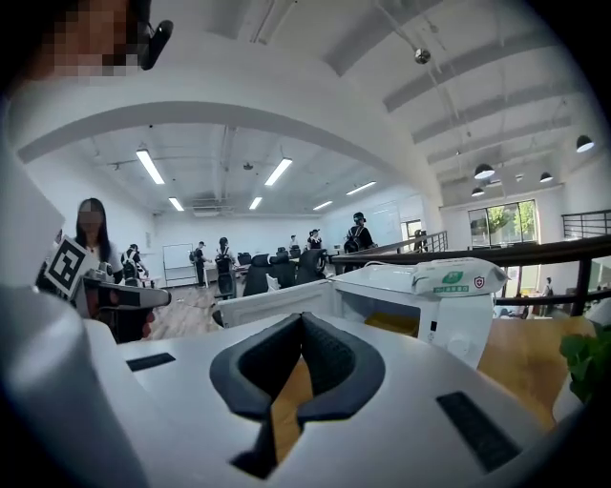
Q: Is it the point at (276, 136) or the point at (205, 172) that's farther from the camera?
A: The point at (205, 172)
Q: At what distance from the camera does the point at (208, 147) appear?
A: Around 2.44 m
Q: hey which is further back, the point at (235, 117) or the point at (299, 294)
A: The point at (235, 117)
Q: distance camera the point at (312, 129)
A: Around 1.10 m
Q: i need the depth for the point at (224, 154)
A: Around 2.77 m
